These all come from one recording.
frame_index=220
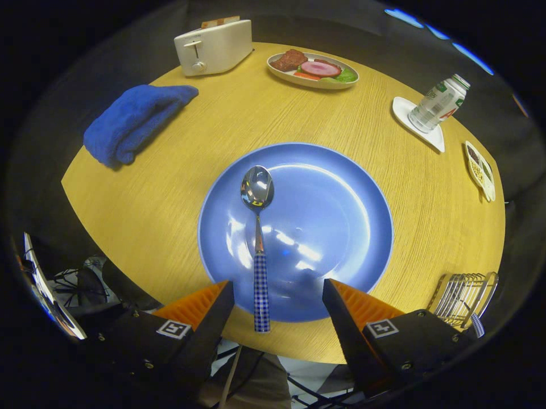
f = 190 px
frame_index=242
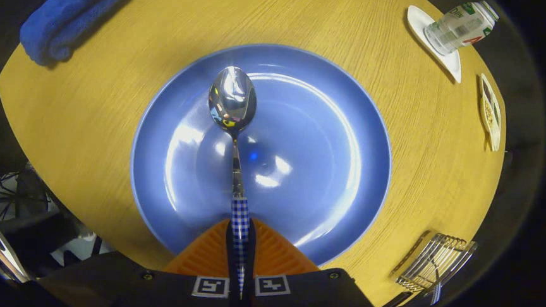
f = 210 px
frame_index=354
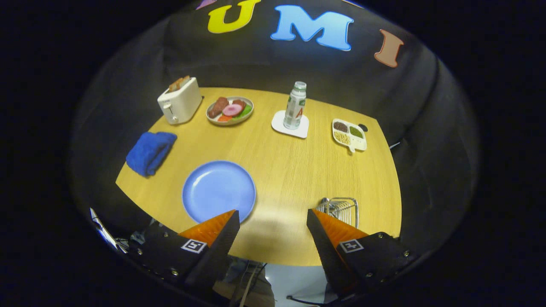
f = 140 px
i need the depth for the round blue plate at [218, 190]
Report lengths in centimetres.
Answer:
34.6 cm
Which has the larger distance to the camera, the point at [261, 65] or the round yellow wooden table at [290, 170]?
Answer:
the point at [261, 65]
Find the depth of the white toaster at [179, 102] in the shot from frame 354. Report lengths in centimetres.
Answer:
40.7 cm
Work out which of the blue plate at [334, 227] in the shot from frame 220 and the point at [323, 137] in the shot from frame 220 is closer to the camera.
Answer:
the blue plate at [334, 227] in the shot from frame 220
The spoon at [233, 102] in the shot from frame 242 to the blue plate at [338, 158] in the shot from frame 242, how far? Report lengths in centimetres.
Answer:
10.2 cm
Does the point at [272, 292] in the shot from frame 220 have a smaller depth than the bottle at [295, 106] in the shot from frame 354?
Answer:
yes
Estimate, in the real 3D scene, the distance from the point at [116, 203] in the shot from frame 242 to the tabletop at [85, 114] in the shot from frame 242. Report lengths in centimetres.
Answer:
11.0 cm
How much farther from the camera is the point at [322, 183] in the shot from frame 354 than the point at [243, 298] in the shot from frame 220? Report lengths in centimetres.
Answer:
23.0 cm
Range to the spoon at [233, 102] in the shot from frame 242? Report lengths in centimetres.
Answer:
12.5 cm
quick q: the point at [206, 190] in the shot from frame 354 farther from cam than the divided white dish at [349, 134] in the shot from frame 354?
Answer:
no
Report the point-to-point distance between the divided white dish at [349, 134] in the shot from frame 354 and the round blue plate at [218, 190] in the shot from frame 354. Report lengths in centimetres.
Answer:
51.6 cm
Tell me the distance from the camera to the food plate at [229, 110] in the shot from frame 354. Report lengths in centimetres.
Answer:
53.3 cm
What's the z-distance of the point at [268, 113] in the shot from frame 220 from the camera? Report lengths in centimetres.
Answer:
26.3 cm
